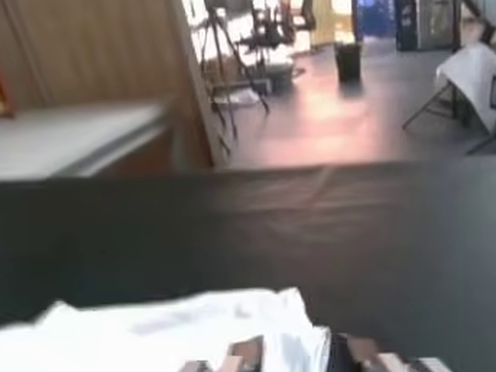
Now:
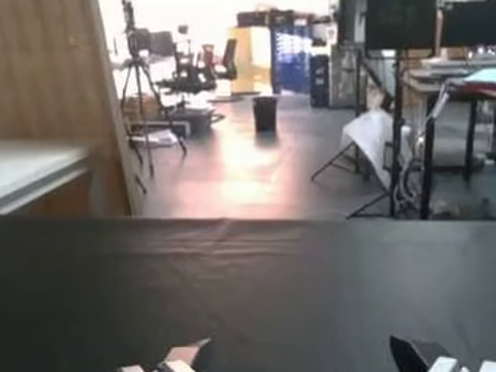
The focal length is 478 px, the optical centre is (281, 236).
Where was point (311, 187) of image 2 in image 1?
[403, 136]
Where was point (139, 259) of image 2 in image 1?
[227, 219]
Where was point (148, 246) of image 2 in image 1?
[236, 203]
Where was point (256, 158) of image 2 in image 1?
[341, 110]
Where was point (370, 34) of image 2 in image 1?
out of view
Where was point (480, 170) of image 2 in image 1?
out of view
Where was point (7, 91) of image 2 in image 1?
[86, 54]
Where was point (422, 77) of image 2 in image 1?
out of view
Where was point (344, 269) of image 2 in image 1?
out of view
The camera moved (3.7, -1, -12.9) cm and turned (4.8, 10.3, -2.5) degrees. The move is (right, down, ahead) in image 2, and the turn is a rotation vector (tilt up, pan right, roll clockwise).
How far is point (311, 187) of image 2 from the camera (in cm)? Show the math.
In image 1: (403, 136)
Lens distortion: small
Without the rotation = (403, 136) rotated by (-4.8, -10.3, 2.5) degrees = (317, 183)
Parallax in x = 317 - 311 = 6 px, too small to triangulate
Estimated depth ≈ 339.4 cm
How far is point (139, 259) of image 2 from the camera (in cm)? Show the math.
In image 1: (227, 219)
Lens distortion: small
Without the rotation = (227, 219) rotated by (-4.8, -10.3, 2.5) degrees = (137, 255)
Parallax in y = 255 - 259 = -4 px, too small to triangulate
Estimated depth ≈ 57.0 cm
